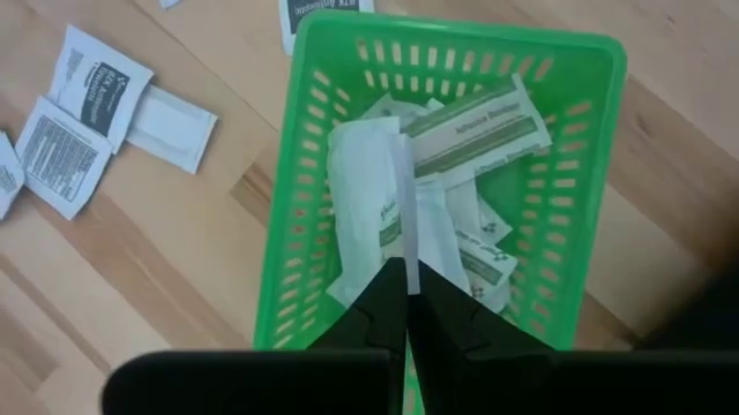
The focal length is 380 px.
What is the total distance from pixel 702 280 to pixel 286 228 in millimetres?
186

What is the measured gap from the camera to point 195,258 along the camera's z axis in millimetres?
208

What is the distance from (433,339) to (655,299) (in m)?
0.154

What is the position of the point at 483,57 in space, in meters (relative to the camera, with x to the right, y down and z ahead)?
(0.038, -0.055, 0.139)

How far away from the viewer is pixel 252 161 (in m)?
0.200

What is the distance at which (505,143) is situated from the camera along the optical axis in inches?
6.21

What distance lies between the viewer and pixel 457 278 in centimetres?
15.7

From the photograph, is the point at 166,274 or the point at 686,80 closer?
the point at 686,80

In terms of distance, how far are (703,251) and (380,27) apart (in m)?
0.173

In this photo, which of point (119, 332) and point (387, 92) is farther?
point (119, 332)

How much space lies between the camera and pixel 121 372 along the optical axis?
0.119 ft

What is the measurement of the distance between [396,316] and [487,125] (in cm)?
11.1

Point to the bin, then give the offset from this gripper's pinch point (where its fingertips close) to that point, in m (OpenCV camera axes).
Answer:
[449,69], offset (0.018, -0.073, 0.043)

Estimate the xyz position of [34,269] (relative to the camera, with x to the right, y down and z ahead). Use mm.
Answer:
(-205, 37, 224)

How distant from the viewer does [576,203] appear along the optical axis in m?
0.134

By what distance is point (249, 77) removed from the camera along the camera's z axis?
19.7 cm

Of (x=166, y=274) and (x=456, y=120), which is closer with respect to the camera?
(x=456, y=120)

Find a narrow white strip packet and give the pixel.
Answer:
(409, 219)

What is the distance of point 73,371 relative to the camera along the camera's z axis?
0.223 meters
